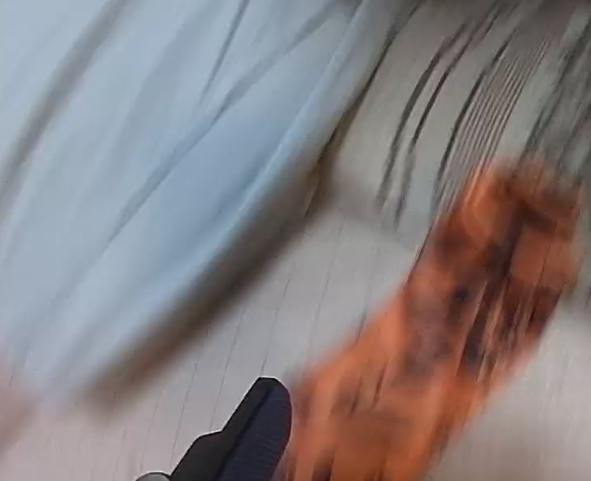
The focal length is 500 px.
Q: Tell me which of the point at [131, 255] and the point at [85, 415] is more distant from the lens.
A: the point at [85, 415]
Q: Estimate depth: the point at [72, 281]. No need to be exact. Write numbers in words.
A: thirty-two centimetres
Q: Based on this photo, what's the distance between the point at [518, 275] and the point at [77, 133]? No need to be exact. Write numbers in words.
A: thirty centimetres
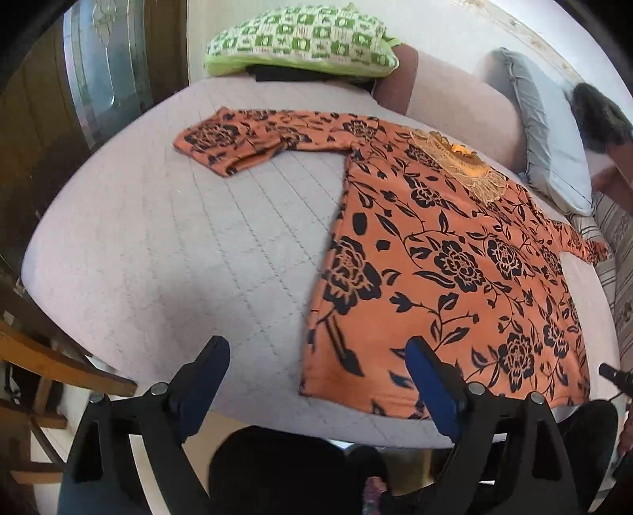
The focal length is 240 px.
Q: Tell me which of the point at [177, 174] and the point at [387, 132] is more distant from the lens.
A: the point at [387, 132]
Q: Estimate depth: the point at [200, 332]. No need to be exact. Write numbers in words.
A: seventeen centimetres
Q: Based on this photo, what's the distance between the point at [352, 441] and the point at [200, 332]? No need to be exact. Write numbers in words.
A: fifteen centimetres
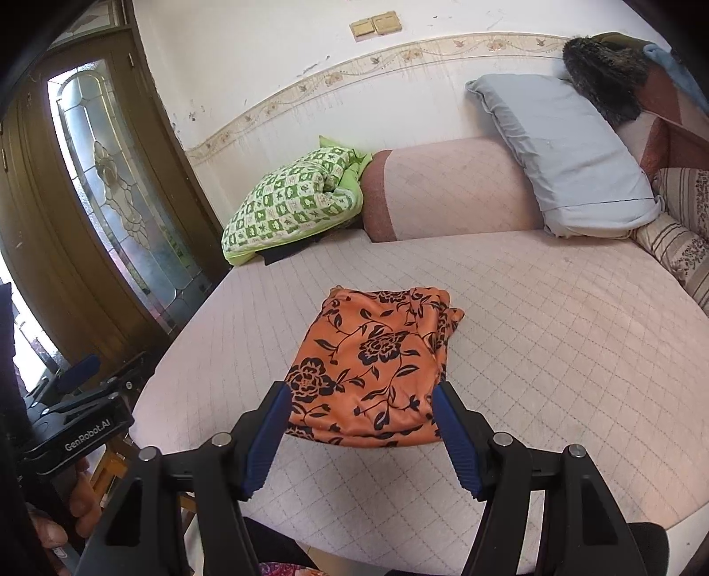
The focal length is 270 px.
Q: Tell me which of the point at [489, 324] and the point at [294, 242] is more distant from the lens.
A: the point at [294, 242]
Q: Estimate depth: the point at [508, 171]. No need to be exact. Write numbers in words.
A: fifty-six centimetres
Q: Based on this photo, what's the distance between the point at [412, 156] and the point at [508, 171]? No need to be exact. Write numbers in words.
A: twenty-nine centimetres
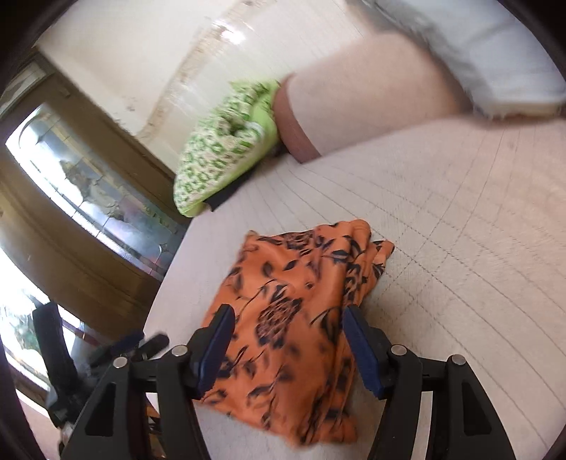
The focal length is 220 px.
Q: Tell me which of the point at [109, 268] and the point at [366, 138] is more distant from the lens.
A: the point at [109, 268]
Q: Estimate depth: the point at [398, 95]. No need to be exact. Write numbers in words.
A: thirty-two centimetres
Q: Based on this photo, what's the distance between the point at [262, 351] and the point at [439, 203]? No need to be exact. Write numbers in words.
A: twenty-seven centimetres
